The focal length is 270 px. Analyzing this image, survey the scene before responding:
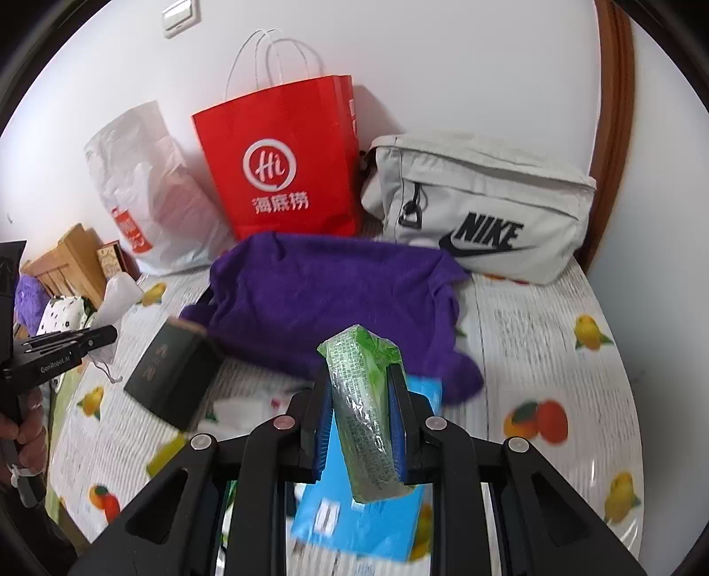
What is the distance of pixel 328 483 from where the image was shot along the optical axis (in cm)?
16.7

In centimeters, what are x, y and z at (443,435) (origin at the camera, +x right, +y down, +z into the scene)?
(2.4, 3.8, 6.8)

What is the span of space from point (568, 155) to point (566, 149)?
0.01 m

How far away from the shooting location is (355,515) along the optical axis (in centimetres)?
14.7

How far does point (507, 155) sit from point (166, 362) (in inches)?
19.68

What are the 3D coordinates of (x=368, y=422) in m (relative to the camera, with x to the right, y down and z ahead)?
(0.003, 0.048, 0.101)

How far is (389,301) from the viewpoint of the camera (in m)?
0.35

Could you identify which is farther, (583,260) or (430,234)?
(583,260)

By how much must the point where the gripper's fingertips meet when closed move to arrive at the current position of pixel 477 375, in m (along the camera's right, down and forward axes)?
(0.125, 0.043, 0.140)

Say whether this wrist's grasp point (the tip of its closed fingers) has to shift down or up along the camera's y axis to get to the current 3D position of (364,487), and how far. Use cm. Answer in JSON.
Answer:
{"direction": "down", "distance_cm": 4.2}

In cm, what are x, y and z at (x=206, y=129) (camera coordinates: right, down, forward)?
(-23.5, -26.3, 30.6)

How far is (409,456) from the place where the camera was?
0.07 m

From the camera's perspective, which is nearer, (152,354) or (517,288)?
(152,354)

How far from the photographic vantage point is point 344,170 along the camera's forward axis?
1.175 ft

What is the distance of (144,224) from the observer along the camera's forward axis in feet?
1.10

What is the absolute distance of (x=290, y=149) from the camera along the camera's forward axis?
1.093 ft

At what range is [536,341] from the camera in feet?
0.96

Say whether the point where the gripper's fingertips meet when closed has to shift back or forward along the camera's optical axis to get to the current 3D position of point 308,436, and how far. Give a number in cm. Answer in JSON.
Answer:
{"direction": "back", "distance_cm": 5.9}

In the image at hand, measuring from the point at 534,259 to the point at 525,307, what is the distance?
0.07m

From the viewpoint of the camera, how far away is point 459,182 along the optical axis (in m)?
0.31

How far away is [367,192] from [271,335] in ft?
0.82

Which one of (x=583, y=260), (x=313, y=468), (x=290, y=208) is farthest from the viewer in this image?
(x=583, y=260)

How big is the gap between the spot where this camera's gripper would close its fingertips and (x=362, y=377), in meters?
0.02

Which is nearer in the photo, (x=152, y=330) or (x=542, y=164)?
(x=542, y=164)

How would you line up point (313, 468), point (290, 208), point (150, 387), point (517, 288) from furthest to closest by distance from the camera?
point (290, 208) → point (517, 288) → point (150, 387) → point (313, 468)

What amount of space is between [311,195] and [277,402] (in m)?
0.29

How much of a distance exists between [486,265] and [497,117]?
279 mm
